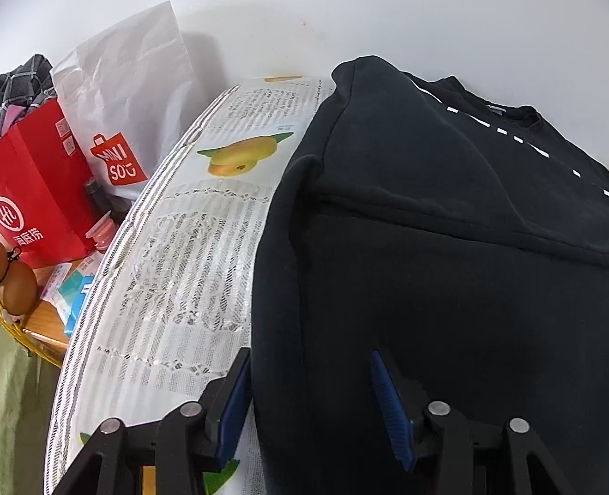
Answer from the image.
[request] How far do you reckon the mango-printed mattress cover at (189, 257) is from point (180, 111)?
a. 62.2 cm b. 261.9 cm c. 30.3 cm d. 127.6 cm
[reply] c.
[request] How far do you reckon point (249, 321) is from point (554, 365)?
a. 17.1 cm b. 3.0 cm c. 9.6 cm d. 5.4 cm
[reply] a.
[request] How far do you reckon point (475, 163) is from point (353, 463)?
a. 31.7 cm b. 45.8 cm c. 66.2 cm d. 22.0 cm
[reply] d.
